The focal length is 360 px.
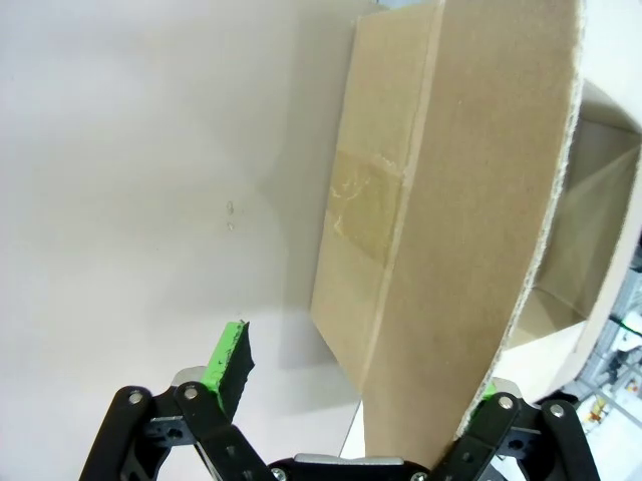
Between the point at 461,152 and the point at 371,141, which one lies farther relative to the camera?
the point at 371,141

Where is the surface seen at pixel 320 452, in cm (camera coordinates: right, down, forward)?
(-0.1, 26.9, 42.1)

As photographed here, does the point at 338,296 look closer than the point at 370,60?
No

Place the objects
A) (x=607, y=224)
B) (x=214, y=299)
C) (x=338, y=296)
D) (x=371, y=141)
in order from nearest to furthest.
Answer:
(x=371, y=141) → (x=338, y=296) → (x=214, y=299) → (x=607, y=224)

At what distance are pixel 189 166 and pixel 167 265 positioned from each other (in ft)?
0.251

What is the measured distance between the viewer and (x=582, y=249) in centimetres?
37.8

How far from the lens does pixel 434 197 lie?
13.8 centimetres

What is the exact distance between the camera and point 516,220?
0.094m

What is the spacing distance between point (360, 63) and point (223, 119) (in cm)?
10.1

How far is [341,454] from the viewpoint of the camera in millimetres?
439

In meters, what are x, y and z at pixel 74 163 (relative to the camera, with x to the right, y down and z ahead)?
(-0.168, -0.056, 0.204)

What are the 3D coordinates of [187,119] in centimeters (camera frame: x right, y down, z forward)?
(-9.1, -8.6, 22.5)

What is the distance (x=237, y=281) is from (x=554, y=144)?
249 mm

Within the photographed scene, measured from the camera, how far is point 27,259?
0.209 meters

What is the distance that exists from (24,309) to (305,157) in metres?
0.259

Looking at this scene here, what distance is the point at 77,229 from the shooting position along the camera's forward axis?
0.220 metres

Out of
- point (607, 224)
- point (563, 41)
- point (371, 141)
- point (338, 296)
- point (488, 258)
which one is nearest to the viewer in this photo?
point (563, 41)

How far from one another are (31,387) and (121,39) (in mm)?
303

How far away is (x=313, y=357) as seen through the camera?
34.8 cm

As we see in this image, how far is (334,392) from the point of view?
0.381m

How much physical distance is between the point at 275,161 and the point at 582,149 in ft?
1.283

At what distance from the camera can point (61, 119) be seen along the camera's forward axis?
0.188 m

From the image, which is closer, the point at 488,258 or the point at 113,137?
the point at 488,258
